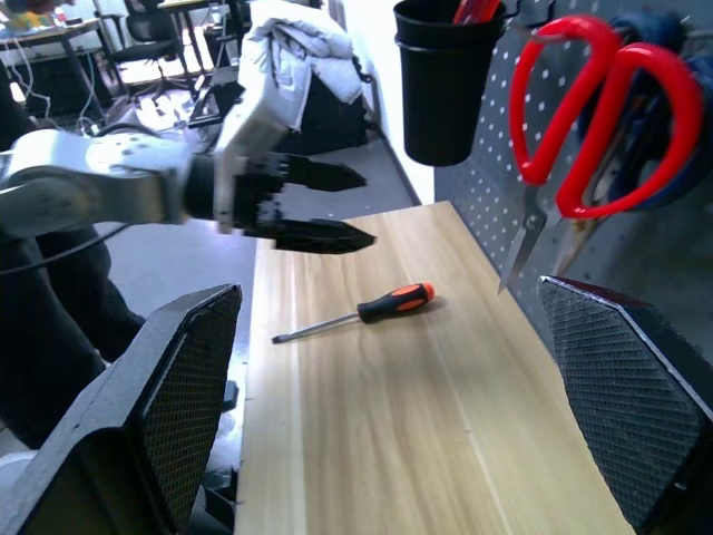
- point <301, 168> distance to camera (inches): 14
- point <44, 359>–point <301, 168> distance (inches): 24
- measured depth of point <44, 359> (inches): 27
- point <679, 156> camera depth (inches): 7
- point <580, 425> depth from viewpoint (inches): 3
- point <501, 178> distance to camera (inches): 18
